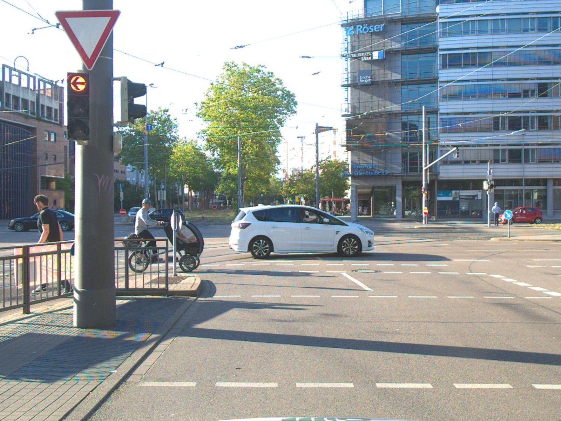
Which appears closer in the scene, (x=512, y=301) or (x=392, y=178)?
(x=512, y=301)

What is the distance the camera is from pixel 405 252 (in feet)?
63.7

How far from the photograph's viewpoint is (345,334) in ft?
23.1

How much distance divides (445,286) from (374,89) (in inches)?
2155

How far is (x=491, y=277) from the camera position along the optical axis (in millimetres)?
12968

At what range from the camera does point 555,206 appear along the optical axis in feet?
196

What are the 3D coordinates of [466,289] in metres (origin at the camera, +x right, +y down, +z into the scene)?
(3.61, 1.47, 10.92)

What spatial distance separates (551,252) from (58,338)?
55.9 ft

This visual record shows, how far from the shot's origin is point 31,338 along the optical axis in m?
6.89

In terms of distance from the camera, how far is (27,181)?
77.9 meters

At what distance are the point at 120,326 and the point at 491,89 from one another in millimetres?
58693

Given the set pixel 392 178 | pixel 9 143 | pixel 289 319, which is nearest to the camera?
pixel 289 319

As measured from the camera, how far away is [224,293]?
1038 cm

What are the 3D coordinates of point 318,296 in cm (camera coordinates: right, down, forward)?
(68, 145, 1001)

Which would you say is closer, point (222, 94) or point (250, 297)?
point (250, 297)

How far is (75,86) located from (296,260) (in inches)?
418

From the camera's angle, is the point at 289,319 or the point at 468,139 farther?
the point at 468,139

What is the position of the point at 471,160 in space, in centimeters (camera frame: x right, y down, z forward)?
(2029, -506, 5948)

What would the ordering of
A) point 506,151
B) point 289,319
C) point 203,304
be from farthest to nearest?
point 506,151
point 203,304
point 289,319

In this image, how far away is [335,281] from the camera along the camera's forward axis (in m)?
12.0

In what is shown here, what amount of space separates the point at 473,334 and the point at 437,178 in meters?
56.7

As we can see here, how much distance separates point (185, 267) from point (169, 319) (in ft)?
20.2

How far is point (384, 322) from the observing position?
7.77 meters
